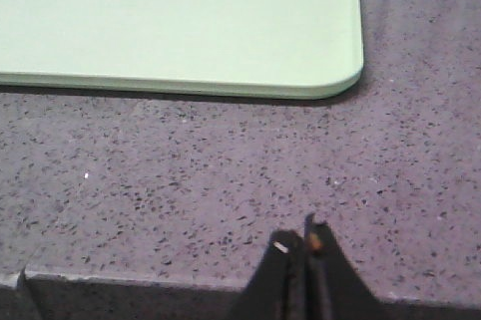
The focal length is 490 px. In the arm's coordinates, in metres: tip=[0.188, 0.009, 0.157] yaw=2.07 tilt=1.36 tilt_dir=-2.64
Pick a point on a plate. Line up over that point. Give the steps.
Plate: at (168, 18)
Spot straight below the gripper: below the picture
Gap right in the picture ≈ -0.103 m
Gap up in the picture ≈ 0.290 m
Picture right, in the arm's axes = (cos(yaw), sin(yaw)) = (cos(2.07), sin(2.07)) = (-0.479, 0.878)
Picture up, in the arm's axes = (-sin(yaw), cos(yaw)) = (-0.878, -0.479)
Move = gap right · picture right + gap up · picture up = -0.103 · (-0.479, 0.878) + 0.290 · (-0.878, -0.479) = (-0.205, -0.229) m
Goal = tip + move = (0.188, 0.009) + (-0.205, -0.229) = (-0.017, -0.220) m
Length of the move = √((-0.205)² + (-0.229)²) = 0.307 m
Already lined up (within 0.02 m)? 0.307 ≥ 0.02, so no
